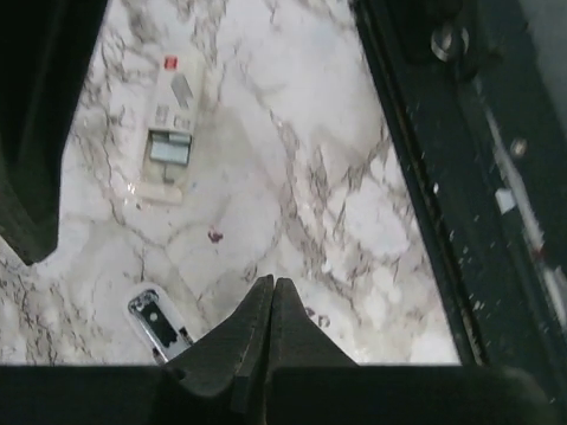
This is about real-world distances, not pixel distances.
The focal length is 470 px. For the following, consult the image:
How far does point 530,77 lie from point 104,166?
0.33m

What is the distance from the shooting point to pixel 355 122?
0.34 m

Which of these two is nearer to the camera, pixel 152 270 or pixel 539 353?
pixel 152 270

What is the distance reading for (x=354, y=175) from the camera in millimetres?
330

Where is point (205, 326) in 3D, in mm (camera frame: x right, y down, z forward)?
(-50, 72, 293)

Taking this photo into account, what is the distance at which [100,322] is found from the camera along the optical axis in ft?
0.94

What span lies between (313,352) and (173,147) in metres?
0.25

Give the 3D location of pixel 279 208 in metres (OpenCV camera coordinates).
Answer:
(-0.002, -0.002, 0.318)

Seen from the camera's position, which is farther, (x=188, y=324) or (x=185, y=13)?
(x=185, y=13)

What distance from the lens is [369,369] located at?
34 mm

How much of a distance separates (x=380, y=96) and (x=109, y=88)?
0.19 metres

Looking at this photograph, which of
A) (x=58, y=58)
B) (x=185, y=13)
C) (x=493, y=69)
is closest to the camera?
(x=58, y=58)

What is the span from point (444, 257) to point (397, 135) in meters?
0.10

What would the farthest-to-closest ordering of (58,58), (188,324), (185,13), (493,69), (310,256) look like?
(493,69) > (185,13) > (310,256) > (188,324) > (58,58)

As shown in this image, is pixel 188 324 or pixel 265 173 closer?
pixel 188 324

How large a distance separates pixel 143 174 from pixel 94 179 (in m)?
0.03

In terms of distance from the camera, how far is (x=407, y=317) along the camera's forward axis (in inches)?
12.28

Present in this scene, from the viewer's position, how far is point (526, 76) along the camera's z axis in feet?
1.20

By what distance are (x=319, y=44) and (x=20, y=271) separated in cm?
25.7

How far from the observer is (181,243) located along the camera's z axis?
30.3 cm

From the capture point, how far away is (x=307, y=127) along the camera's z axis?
334 millimetres

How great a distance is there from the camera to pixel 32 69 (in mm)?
105

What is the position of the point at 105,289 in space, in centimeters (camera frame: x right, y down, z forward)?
(-11.1, 4.8, 29.1)
